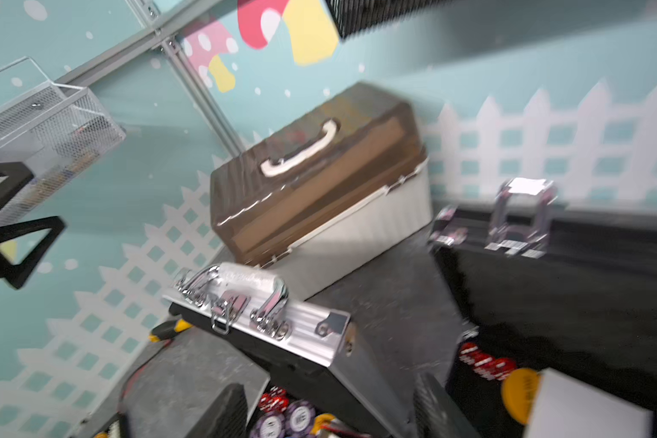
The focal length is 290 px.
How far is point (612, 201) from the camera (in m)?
0.427
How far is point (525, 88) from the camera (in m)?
0.397
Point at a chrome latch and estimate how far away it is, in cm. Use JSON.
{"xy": [227, 307], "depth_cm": 22.4}
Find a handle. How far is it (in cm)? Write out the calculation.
Pixel: (298, 156)
Edge pixels: (263, 174), (339, 125)
Span in pixels = √((339 − 263)² + (174 − 125)²) = 90 px
Actual span ≈ 12.7 cm
Depth = focal length × actual span / span in pixels = 290 × 12.7 / 90 = 40.9 cm
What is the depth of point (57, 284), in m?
0.552
